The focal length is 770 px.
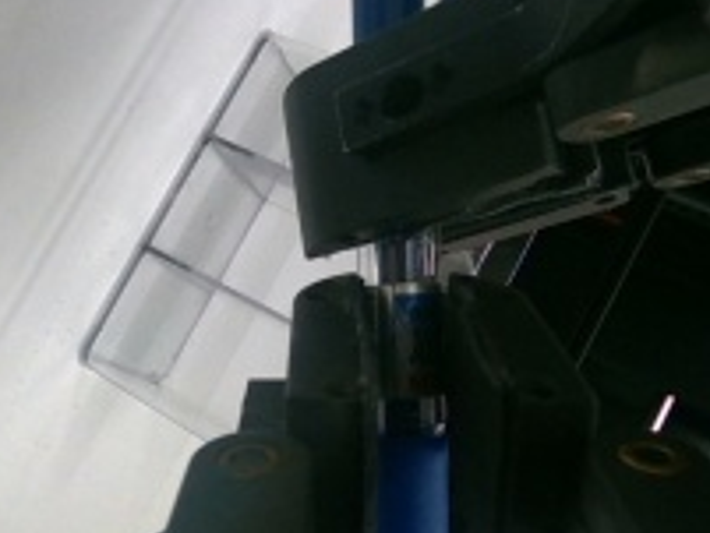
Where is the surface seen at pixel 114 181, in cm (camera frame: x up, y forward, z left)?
(2.5, 22.2, 7.0)

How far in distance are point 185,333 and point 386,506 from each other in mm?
215

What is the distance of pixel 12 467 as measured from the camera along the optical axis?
23.3cm

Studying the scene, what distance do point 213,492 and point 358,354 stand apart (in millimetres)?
24

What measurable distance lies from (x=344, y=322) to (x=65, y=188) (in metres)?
0.143

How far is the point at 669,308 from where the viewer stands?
3.152 m

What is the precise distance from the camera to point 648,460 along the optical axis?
7.0cm

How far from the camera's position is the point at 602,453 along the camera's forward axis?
0.226 feet

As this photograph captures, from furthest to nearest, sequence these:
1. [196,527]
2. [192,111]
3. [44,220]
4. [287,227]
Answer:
[287,227] > [192,111] > [44,220] > [196,527]

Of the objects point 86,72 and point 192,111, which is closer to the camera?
point 86,72

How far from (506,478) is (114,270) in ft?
0.622

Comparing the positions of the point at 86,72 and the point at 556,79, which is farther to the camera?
the point at 86,72

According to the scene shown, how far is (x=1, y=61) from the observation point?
171 mm

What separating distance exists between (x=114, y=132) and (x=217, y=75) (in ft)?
0.149

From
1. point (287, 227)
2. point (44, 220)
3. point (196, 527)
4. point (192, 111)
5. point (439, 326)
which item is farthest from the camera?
point (287, 227)

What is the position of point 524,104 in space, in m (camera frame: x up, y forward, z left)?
(0.016, 0.075, -0.016)

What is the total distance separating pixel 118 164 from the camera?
0.220m

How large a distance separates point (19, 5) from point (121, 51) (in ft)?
0.117

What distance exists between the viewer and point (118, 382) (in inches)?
9.84

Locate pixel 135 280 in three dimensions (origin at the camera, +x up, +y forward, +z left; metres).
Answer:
(-0.005, 0.247, 0.071)

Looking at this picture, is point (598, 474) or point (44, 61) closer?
point (598, 474)

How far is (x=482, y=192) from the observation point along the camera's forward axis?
0.077 metres

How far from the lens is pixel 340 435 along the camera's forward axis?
0.244 feet
